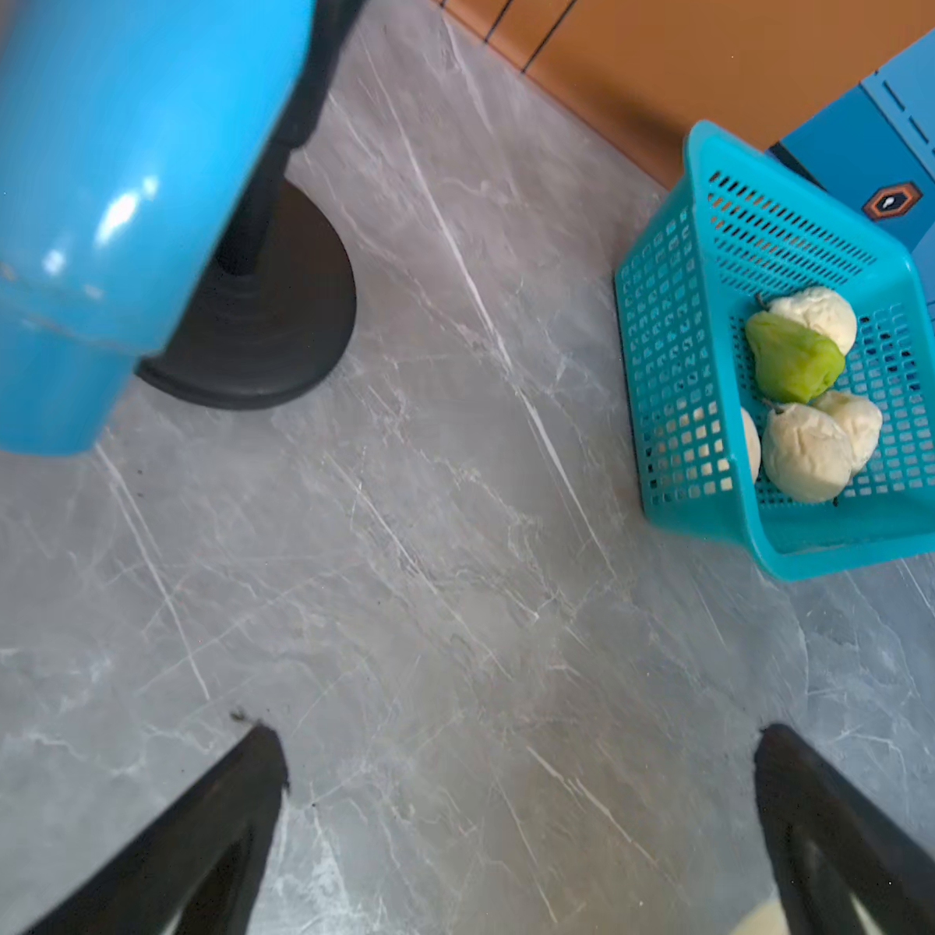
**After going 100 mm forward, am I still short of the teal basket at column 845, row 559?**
Yes

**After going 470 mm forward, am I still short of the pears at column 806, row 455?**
No

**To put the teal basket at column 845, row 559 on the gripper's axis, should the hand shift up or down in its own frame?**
down

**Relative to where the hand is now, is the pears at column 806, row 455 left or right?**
right

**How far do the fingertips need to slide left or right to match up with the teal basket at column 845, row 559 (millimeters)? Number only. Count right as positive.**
203

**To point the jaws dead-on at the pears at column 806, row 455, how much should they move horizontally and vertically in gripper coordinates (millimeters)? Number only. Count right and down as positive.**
232, 104

